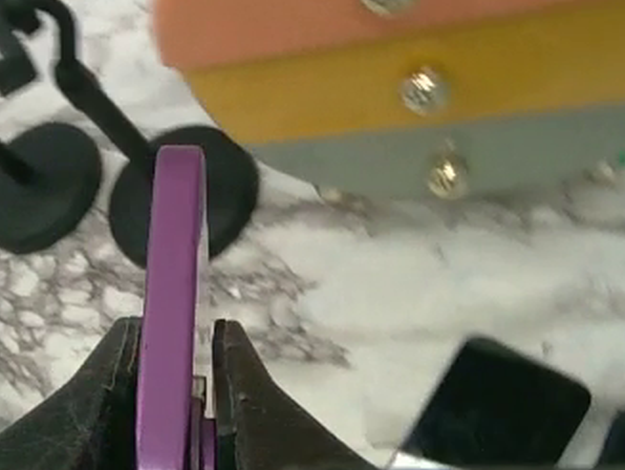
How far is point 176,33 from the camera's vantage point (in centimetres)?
31.5

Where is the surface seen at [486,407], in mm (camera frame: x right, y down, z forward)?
(87, 88, 392)

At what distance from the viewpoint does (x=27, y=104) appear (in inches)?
24.57

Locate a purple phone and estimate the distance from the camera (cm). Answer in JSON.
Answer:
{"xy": [178, 255], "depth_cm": 11.3}

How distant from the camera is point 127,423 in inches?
3.69

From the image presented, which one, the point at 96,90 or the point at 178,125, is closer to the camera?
the point at 96,90

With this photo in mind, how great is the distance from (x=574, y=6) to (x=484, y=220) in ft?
0.570

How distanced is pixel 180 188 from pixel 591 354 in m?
0.328

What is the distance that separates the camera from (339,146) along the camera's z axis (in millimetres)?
397

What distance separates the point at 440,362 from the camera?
1.373ft

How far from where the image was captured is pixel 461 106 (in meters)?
0.353

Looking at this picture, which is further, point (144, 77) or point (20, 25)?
point (144, 77)

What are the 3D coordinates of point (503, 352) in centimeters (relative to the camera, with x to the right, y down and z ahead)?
(9.7, 6.1, 40.2)

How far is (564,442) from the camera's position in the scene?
374mm

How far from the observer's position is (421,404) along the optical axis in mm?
411

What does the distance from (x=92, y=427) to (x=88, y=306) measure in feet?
1.447

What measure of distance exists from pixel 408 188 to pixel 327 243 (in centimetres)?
6.7

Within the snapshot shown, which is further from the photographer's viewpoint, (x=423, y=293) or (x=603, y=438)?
(x=423, y=293)
